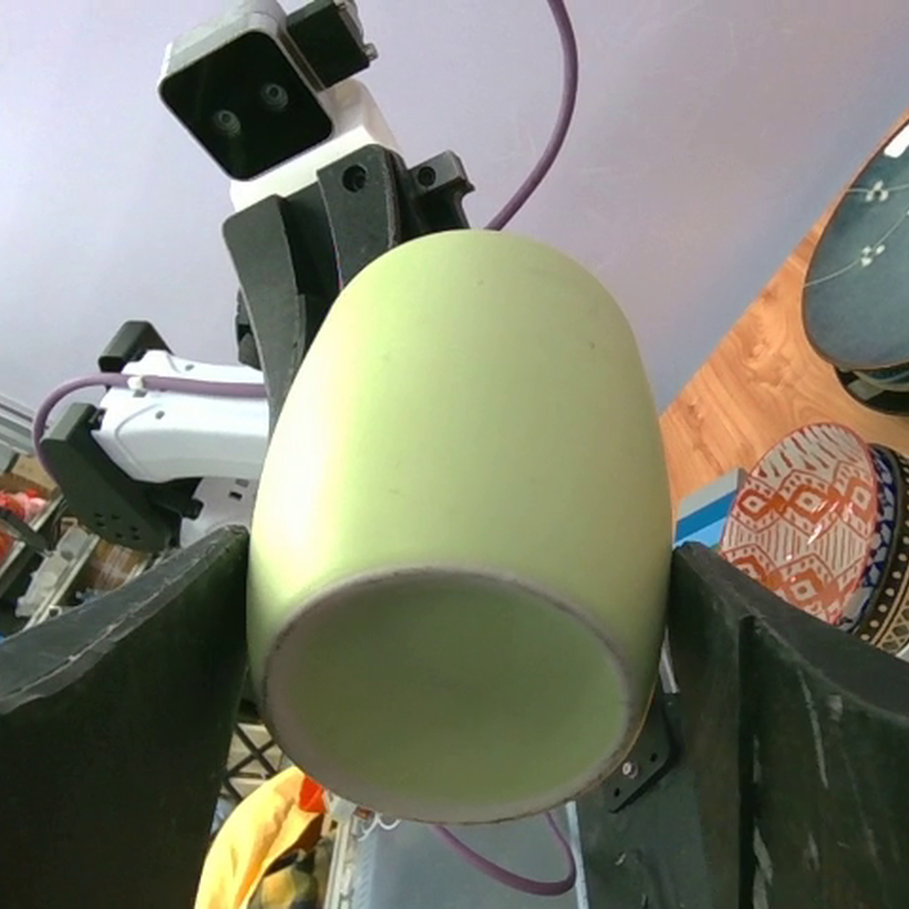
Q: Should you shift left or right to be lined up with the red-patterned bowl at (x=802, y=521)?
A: right
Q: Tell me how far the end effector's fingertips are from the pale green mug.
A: 41mm
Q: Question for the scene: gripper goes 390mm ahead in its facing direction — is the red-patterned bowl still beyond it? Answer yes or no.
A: no
